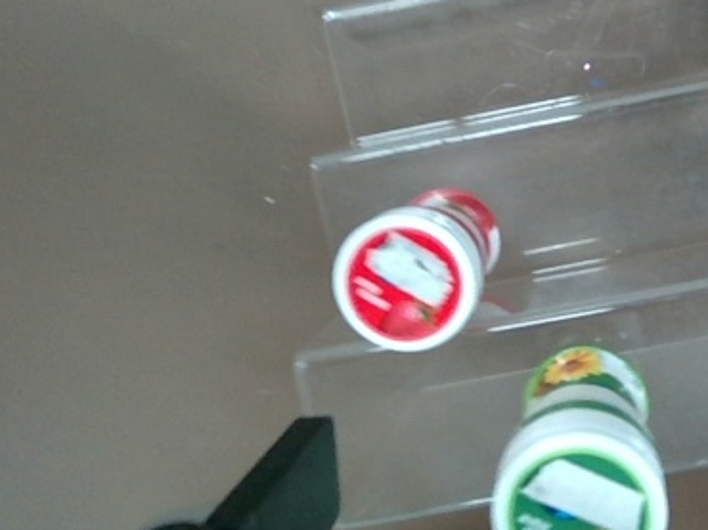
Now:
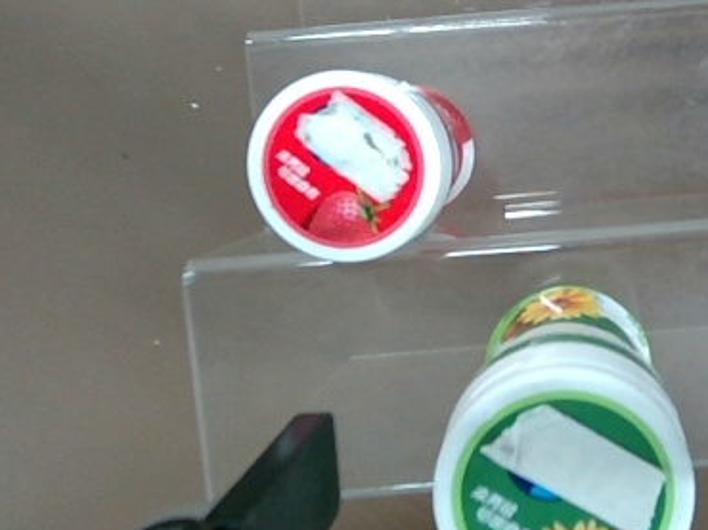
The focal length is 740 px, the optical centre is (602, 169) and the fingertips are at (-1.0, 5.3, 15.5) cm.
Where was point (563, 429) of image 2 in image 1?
[573, 473]
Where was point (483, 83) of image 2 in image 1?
[500, 178]
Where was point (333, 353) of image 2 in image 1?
[411, 402]
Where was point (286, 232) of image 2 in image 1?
[369, 335]
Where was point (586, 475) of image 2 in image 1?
[592, 501]
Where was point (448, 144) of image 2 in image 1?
[477, 251]
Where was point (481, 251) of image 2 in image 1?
[512, 325]
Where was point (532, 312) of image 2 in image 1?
[553, 373]
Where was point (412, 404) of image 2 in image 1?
[474, 441]
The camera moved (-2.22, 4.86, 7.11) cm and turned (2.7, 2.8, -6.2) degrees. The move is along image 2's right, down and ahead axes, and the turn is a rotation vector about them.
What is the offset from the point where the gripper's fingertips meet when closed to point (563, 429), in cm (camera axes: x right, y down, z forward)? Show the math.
In image 1: (573, 473)
Lens distortion: small
Corrected for the turn = (573, 473) rotated by (-2.7, -2.8, 6.2) degrees = (500, 509)
Parallax in y = 509 - 429 = 80 px
Pixels from centre = 509 - 169 = 340 px
Depth = (focal length · move down - pixels from centre · move ahead) / parallax = (740 · 4.86 - 340 · 7.11) / 80 = (3596.4 - 2417.4) / 80 = 1179 / 80 = 14.7 cm
Right of the camera = (x - centre x) · depth / focal length = (563 - 602) · 14.7 / 740 = -0.8 cm
Down from the camera = (y - centre y) · depth / focal length = (429 - 169) · 14.7 / 740 = 5.2 cm
Offset = (right, down, depth) - fingertips = (-0.8, 5.2, 14.7) - (-1.0, 5.3, 15.5) = (0.2, -0.1, -0.8) cm
Between the fingers? yes
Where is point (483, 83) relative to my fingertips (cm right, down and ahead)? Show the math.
In image 1: (500, 178)
Lens distortion: small
Corrected for the turn = (500, 178) rotated by (-2.7, -2.8, 6.2) degrees = (460, 200)
Parallax in y = 200 - 83 = 117 px
Pixels from centre = 200 - 169 = 31 px
Depth = (focal length · move down - pixels from centre · move ahead) / parallax = (740 · 4.86 - 31 · 7.11) / 117 = (3596.4 - 220.41) / 117 = 3375.99 / 117 = 28.9 cm
Right of the camera = (x - centre x) · depth / focal length = (483 - 602) · 28.9 / 740 = -4.6 cm
Down from the camera = (y - centre y) · depth / focal length = (83 - 169) · 28.9 / 740 = -3.4 cm
Offset = (right, down, depth) - fingertips = (-4.6, -3.4, 28.9) - (-1.0, 5.3, 15.5) = (-3.6, -8.7, 13.4) cm
Between the fingers? no
